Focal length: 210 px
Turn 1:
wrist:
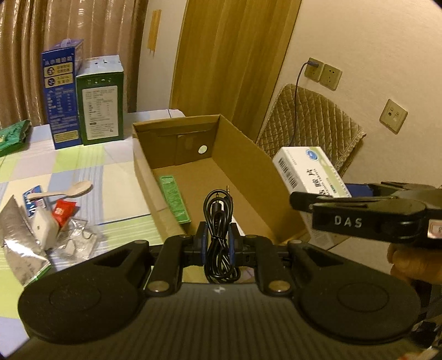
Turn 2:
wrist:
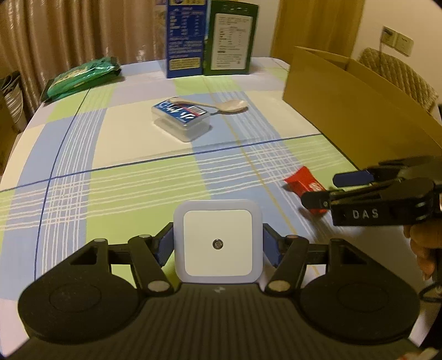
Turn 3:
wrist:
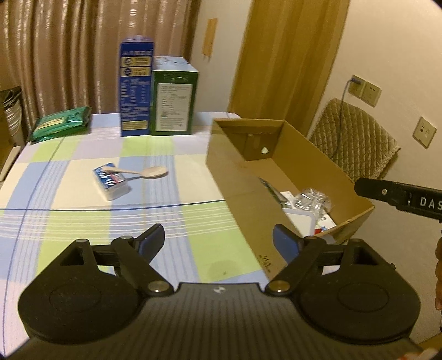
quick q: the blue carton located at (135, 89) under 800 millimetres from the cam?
Yes.
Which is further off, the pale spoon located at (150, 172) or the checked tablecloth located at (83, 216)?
The pale spoon.
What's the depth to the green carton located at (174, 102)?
540 millimetres.
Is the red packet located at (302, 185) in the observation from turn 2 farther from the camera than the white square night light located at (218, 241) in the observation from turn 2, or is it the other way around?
The red packet.
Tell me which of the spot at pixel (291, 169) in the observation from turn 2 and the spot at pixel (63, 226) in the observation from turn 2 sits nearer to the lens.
The spot at pixel (63, 226) in the observation from turn 2.
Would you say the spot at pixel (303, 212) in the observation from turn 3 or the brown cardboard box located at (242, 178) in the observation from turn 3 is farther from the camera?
The brown cardboard box located at (242, 178) in the observation from turn 3.
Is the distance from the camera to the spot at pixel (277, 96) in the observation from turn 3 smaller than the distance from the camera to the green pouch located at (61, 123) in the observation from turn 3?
No.
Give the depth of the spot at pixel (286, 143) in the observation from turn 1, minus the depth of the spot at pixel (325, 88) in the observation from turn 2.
536 millimetres.
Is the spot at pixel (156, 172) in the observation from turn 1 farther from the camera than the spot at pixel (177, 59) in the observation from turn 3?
No.
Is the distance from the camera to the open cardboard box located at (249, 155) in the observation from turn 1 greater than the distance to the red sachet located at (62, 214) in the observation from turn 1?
Yes.
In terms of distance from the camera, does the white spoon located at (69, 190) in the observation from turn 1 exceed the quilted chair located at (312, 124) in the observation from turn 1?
No.
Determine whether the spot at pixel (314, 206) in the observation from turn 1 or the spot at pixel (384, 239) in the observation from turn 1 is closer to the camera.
The spot at pixel (384, 239) in the observation from turn 1.
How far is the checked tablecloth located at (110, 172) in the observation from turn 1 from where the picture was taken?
438 millimetres.
